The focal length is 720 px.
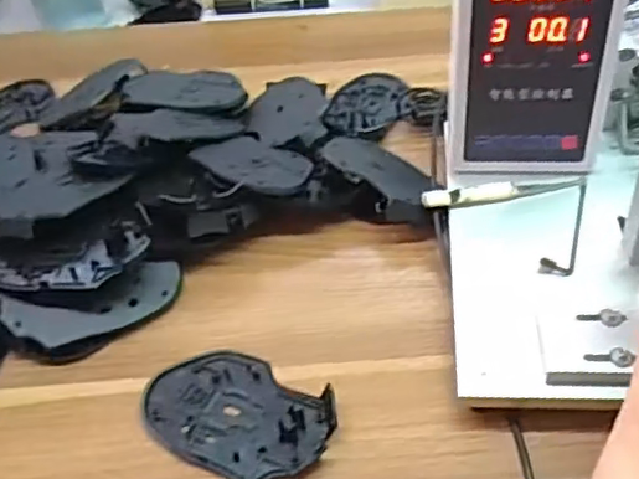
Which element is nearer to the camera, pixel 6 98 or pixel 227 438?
pixel 227 438

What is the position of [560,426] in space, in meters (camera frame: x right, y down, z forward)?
(0.134, 0.104, 0.391)

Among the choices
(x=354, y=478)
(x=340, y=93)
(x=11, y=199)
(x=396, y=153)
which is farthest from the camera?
(x=340, y=93)

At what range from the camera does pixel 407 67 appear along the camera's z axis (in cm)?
73.4

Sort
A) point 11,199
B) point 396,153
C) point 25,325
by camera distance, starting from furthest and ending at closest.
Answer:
point 396,153, point 11,199, point 25,325

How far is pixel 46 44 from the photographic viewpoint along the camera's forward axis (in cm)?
86.3

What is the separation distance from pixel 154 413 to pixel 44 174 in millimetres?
226

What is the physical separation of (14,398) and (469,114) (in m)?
0.352

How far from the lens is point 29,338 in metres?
0.468

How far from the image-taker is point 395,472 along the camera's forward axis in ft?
1.291

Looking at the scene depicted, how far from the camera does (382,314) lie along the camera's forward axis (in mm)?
478

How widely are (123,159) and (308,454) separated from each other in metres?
0.281

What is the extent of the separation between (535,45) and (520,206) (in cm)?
11.0

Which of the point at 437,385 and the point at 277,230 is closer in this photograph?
the point at 437,385

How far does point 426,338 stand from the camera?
0.457m

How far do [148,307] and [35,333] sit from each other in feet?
0.230

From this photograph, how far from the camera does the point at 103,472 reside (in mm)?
408

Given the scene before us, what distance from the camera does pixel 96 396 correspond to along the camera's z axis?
0.444 m

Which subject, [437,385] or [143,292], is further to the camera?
[143,292]

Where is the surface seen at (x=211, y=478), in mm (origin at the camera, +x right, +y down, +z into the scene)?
(-59, 130, 395)

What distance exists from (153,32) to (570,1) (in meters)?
0.544

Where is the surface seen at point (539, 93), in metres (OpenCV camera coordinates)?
(0.152, -0.101, 0.490)

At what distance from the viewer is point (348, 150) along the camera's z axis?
0.564 m
